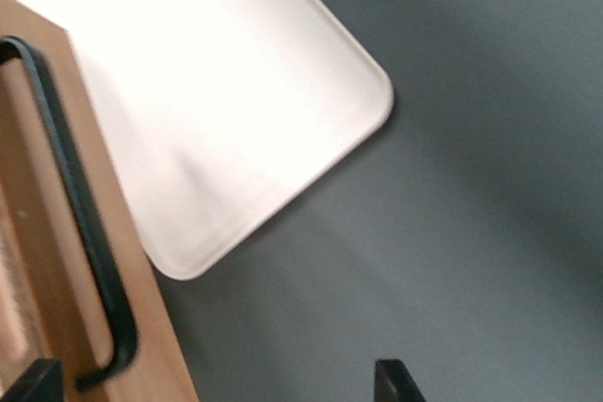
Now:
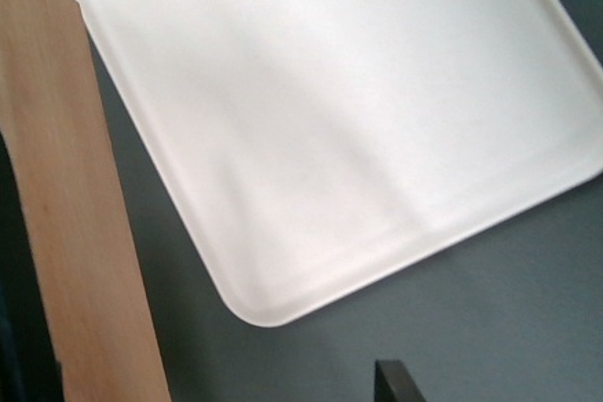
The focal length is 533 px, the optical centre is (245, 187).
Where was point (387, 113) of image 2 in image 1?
[247, 111]
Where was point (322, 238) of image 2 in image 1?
[219, 206]
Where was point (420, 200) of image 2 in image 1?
[279, 165]
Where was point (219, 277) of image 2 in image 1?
[152, 251]
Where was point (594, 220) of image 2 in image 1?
[389, 155]
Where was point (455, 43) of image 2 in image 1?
[282, 57]
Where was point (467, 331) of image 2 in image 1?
[326, 250]
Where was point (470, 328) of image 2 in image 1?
[327, 247]
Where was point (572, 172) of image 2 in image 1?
[368, 126]
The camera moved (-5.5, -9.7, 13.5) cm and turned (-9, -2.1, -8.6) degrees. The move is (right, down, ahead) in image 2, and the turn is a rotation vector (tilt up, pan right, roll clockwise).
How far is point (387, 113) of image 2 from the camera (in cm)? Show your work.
Same point in image 1: (247, 111)
Lens distortion: small
Corrected for the turn = (247, 111) rotated by (9, 2.1, 8.6) degrees = (285, 26)
Shift in x = 285 - 387 = -102 px
Pixels from centre = 285 - 245 = 40 px
Depth = (focal length · move right - pixels from centre · move ahead) / shift = (533 · (-5.5) - 40 · 13.5) / (-102) = (-2931.5 - 540) / (-102) = -3471.5 / (-102) = 34.0 cm
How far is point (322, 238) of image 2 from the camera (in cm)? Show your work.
Same point in image 1: (219, 206)
Lens distortion: small
Corrected for the turn = (219, 206) rotated by (9, 2.1, 8.6) degrees = (242, 120)
Shift in y = 120 - 238 = -118 px
Pixels from centre = 120 - 187 = -67 px
Depth = (focal length · move down - pixels from centre · move ahead) / shift = (533 · (-9.7) - (-67) · 13.5) / (-118) = (-5170.1 - (-904.5)) / (-118) = -4265.6 / (-118) = 36.1 cm
